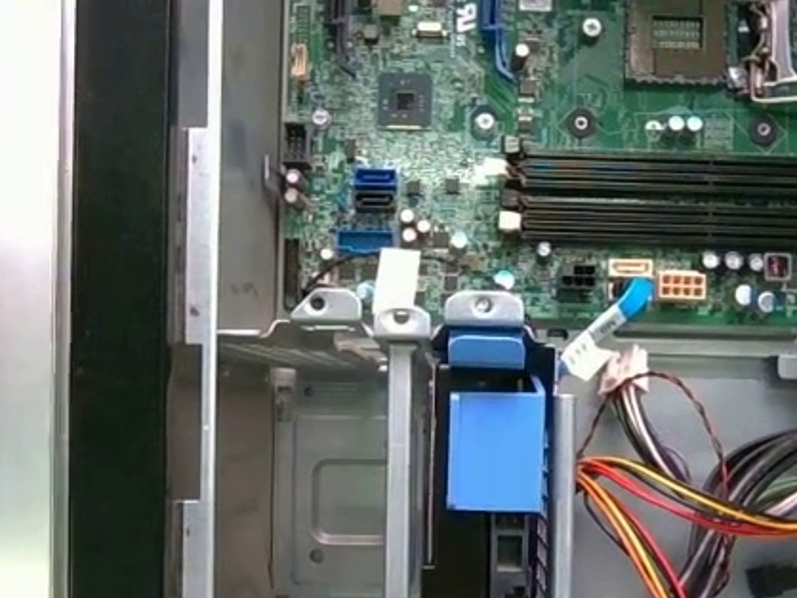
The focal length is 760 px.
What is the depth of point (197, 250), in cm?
15.4
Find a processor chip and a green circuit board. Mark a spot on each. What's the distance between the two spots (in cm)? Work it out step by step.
Processor chip: pixel (677, 21), depth ≈ 30.5 cm
Green circuit board: pixel (569, 2), depth ≈ 30.5 cm
Gap in the image plane ≈ 4.5 cm
Depth gap = 30.5 - 30.5 = 0.0 cm
Straight-line distance = √(gap in the image plane² + depth gap²) = √(4.5² + 0.0²) = 4.5 cm
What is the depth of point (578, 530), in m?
0.317
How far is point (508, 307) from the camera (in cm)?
16.3
